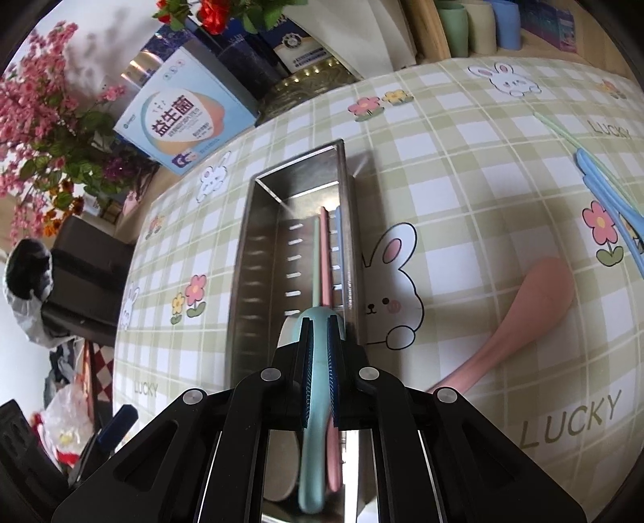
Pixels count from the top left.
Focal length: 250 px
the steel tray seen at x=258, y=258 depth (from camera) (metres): 0.204
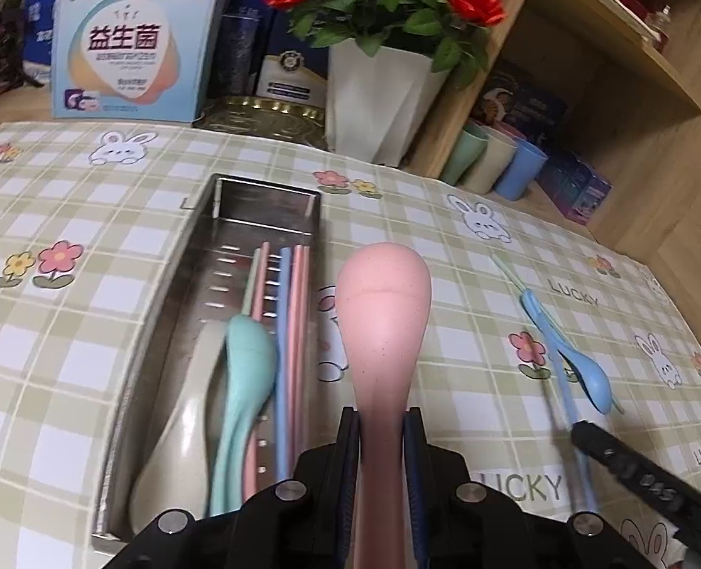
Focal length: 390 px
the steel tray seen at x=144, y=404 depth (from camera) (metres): 0.171
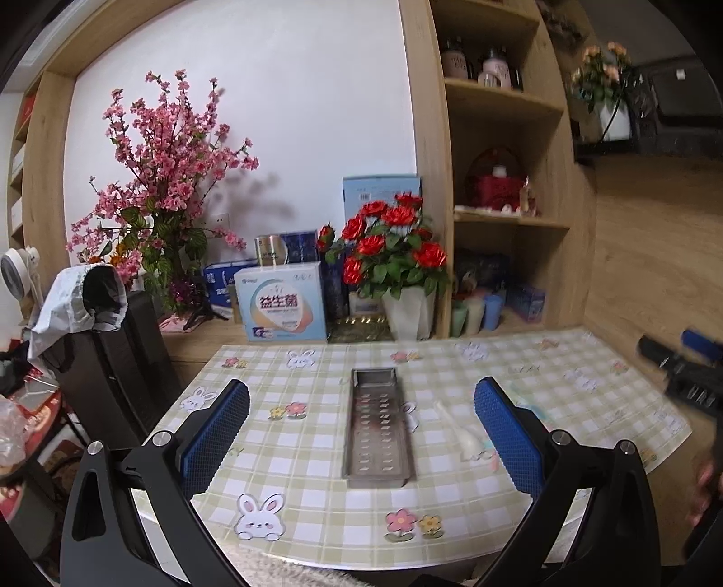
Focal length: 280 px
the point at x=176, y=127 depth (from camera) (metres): 0.712
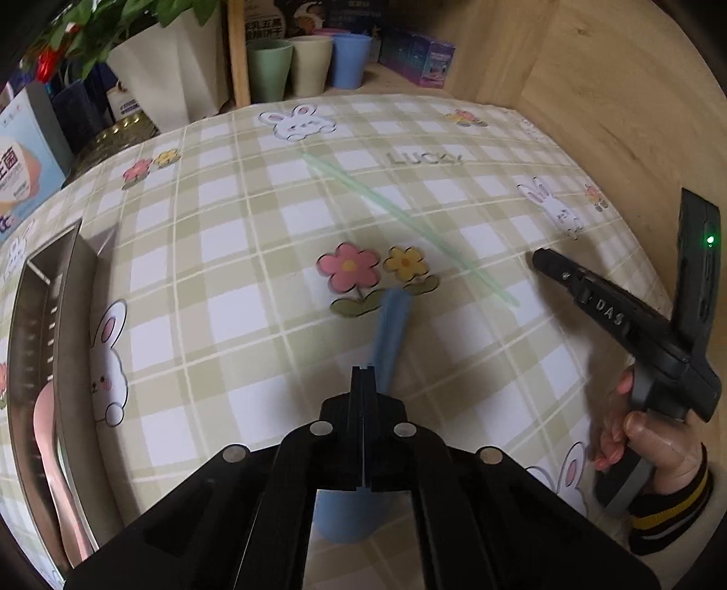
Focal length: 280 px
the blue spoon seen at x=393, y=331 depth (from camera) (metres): 0.163
